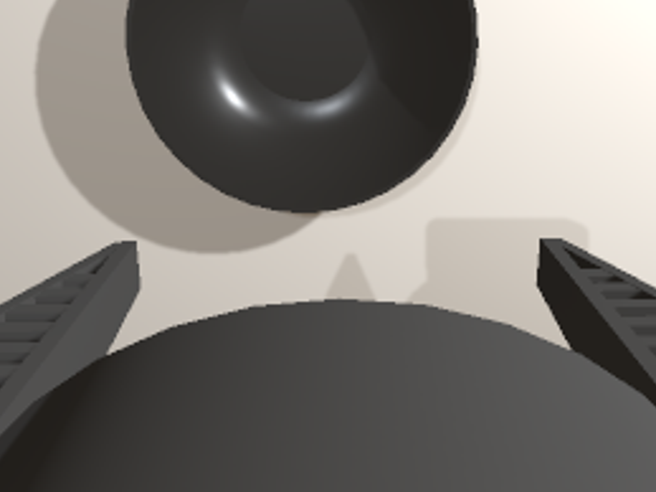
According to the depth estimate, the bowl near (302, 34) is 40cm from the camera.
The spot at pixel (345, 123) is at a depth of 42cm.
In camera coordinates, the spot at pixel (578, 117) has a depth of 43cm.
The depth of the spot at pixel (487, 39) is 41cm.
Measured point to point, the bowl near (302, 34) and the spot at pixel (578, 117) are 18cm apart.
